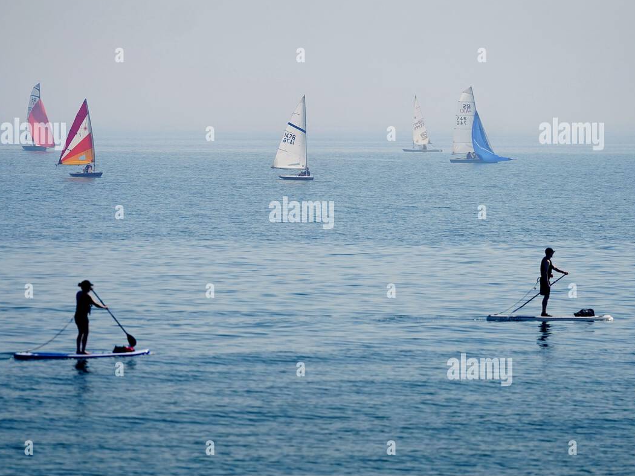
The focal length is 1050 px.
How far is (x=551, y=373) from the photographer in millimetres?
40689

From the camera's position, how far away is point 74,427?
32.5m

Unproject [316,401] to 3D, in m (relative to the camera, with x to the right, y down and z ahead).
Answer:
(-0.04, 5.60, 36.11)

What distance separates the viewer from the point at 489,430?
33.2m

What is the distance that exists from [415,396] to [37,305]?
25.4 meters

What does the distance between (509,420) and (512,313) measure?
1987 cm

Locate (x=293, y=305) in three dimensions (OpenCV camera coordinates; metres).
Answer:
(-1.30, 3.62, 56.57)

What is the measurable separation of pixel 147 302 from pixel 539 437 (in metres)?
29.2

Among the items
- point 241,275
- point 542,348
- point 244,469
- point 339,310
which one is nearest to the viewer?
point 244,469

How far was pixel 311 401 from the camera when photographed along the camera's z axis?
118 feet

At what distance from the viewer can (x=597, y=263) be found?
77942 millimetres

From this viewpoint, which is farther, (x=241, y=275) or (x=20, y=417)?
(x=241, y=275)

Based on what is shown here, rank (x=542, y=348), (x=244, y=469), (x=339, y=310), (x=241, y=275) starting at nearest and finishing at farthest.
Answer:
(x=244, y=469), (x=542, y=348), (x=339, y=310), (x=241, y=275)

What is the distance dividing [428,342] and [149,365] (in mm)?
12694

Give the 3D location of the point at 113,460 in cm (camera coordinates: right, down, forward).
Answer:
(-579, 632, 2982)

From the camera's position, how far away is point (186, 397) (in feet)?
119

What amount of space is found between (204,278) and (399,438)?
121 ft

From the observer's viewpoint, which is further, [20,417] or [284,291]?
[284,291]

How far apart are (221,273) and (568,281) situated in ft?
74.3

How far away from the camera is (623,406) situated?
119ft

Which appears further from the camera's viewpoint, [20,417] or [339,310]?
[339,310]

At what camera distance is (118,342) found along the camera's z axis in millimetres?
45081

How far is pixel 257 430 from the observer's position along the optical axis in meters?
32.7
